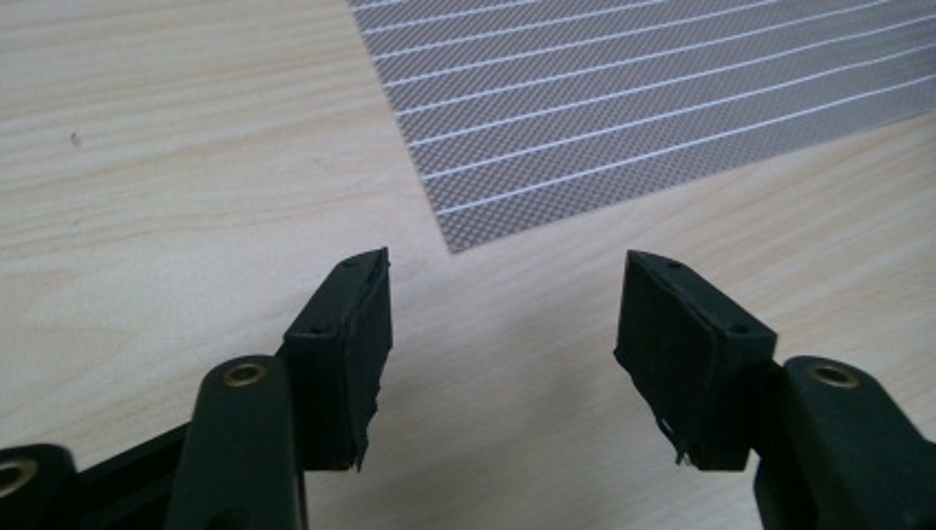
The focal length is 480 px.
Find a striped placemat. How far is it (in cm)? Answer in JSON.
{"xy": [577, 104], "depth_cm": 15.4}
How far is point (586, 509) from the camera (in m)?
0.104
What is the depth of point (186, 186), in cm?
13.3
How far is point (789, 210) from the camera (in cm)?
14.1
